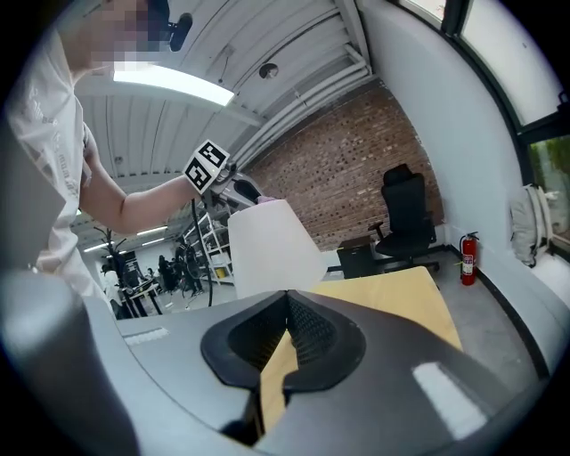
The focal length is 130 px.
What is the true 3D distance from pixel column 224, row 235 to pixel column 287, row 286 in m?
3.73 metres.
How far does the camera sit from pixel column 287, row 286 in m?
0.20 metres.
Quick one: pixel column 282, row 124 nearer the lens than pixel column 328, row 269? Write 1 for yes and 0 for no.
1
